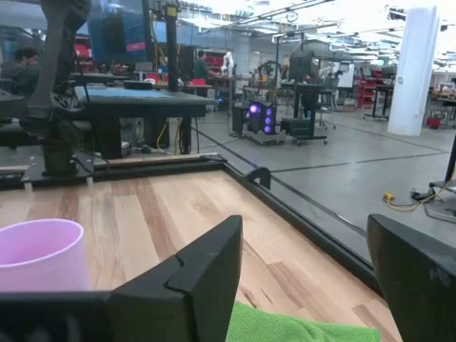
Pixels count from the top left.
> Which direction, left or right, do you sweep the mug @ 42,246 to get it closer to the gripper, as the camera sees it?
right
> Would the centre of the photo get closer to the mug @ 42,246 if the mug @ 42,246 were nudged slightly leftward?
no
